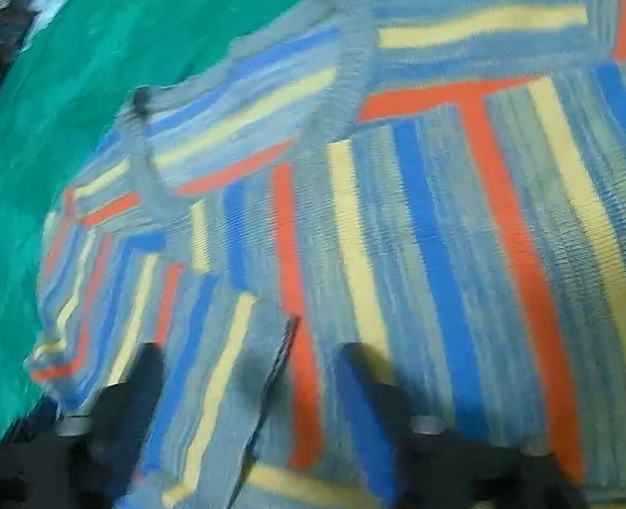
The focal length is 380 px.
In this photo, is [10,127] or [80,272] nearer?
[80,272]

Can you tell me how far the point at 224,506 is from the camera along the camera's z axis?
14.0 centimetres

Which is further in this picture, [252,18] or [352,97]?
[252,18]

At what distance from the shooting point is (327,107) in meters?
0.159

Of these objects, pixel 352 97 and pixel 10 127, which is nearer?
pixel 352 97

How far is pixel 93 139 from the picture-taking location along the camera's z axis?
0.319 metres

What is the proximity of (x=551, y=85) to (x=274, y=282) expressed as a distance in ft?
0.423

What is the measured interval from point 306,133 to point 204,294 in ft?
0.283

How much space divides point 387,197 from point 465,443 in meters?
0.085

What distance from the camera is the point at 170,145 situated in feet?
0.726

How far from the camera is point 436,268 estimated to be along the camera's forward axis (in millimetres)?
117

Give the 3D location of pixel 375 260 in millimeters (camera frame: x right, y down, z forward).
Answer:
(21, 2, 129)

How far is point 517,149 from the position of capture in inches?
4.29

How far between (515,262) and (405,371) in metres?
0.048

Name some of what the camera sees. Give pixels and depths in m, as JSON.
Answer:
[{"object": "sweater", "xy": [458, 198], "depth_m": 0.117}]

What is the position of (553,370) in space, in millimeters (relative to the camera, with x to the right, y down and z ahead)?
(71, 32, 91)

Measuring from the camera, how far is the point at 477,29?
122mm

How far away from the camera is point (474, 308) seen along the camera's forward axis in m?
0.108
